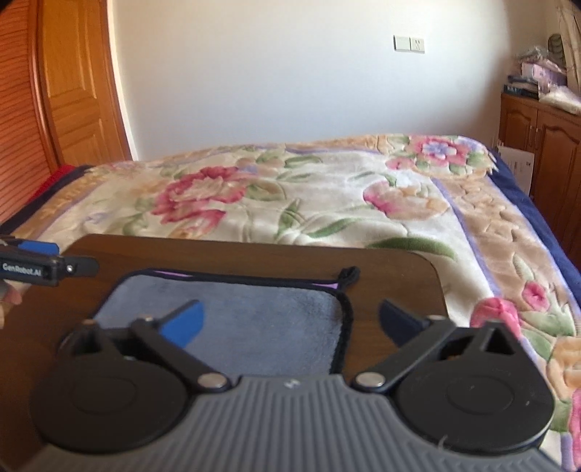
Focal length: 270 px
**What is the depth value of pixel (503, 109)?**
1.027 m

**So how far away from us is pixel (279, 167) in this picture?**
0.660 m

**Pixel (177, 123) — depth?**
1.529 m

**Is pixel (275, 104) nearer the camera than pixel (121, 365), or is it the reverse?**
Pixel (121, 365)

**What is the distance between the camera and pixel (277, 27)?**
1.114 m

